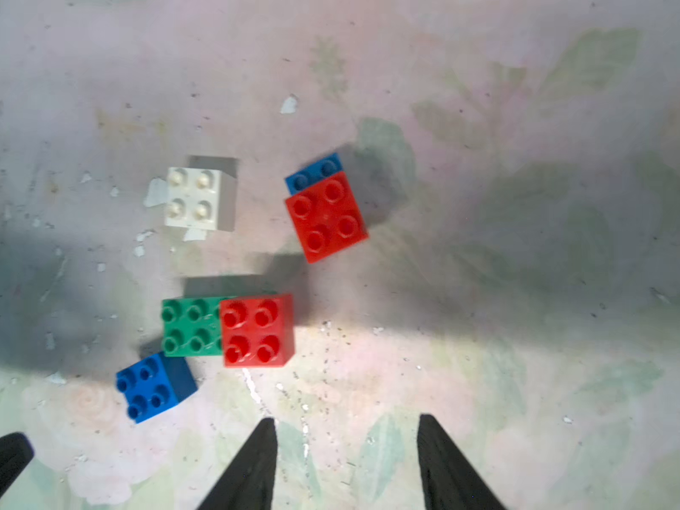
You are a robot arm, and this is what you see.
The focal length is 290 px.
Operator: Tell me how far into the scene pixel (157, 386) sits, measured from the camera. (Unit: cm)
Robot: Around 16.8 cm.
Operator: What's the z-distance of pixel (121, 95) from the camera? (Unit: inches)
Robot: Around 7.6 in.
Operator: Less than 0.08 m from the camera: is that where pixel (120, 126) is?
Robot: Nope.
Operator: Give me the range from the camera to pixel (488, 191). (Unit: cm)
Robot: Around 16.4 cm.
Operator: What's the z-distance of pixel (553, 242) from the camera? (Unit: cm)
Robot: Around 16.0 cm.
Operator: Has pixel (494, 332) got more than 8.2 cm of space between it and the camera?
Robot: Yep.
